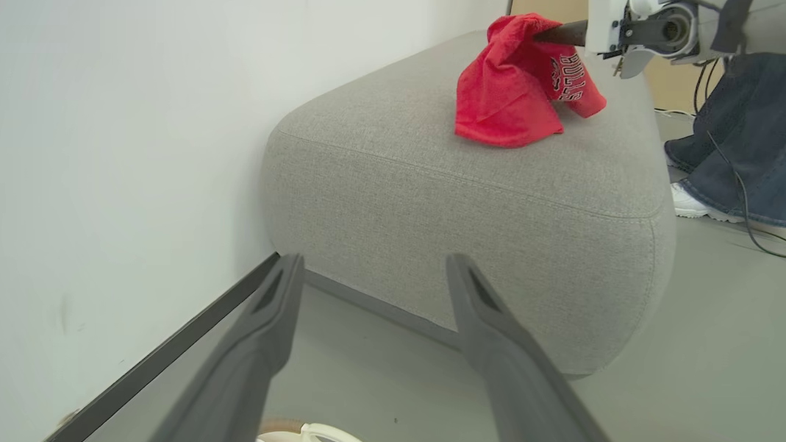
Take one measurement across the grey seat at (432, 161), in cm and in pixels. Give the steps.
Actual size: about 52.1 cm
Edge pixels: (295, 109), (674, 253)
Size in the image = sqrt((674 - 295)^2 + (253 - 109)^2) = 405 px
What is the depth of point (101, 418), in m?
0.485
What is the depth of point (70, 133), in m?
0.367
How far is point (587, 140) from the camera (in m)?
0.425
